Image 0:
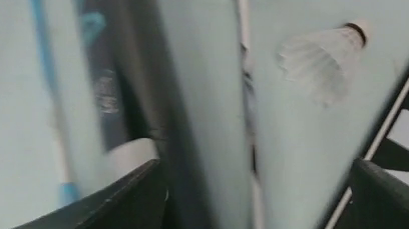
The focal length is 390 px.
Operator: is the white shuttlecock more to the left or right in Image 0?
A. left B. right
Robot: B.
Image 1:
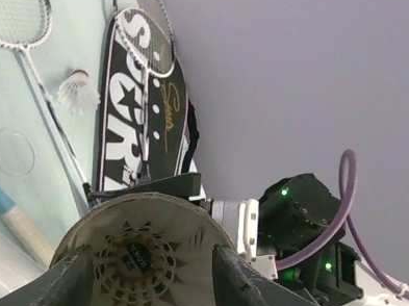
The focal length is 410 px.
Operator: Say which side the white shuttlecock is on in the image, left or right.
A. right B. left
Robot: B.
